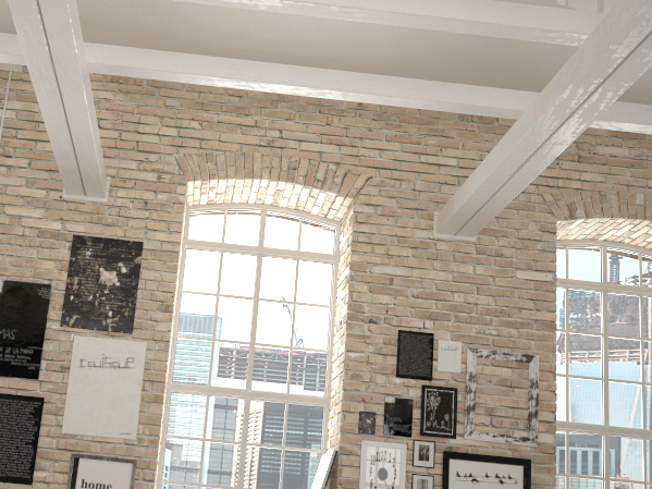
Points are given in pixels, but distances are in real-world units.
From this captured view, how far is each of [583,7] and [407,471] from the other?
12.3 feet

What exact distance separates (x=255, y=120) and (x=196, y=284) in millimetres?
1552

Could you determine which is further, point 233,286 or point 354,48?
point 233,286

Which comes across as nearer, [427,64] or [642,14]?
[642,14]

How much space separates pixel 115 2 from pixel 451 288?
3582 mm

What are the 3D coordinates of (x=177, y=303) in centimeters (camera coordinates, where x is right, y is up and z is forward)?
(-132, -52, 852)

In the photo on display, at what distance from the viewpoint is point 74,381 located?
296 inches

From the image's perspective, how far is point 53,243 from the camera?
25.7 feet

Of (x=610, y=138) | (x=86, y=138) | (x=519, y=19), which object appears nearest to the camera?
(x=519, y=19)

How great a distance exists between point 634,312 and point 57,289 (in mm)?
5216

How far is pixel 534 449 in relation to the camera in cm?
799

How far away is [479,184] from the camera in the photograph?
7255mm

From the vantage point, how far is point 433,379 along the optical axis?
8026mm

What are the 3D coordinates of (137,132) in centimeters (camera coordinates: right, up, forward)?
(-162, 96, 824)

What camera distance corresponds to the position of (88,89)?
6248 mm

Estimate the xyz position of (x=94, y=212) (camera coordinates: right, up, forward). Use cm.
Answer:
(-194, 27, 797)

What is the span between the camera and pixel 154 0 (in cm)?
743

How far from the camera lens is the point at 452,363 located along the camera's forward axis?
8.07 meters

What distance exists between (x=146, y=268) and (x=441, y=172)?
2.68m

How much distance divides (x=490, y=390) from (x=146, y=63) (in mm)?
3792

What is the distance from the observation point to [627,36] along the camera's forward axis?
5.15m

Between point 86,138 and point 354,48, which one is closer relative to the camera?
point 86,138

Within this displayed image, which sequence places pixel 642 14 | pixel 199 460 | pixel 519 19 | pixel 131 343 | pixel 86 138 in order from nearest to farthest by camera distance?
pixel 642 14 → pixel 519 19 → pixel 86 138 → pixel 131 343 → pixel 199 460
